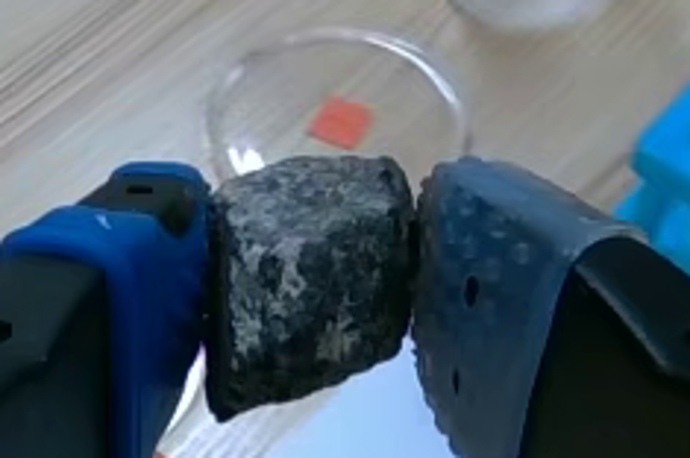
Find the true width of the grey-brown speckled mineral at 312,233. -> About 26 millimetres
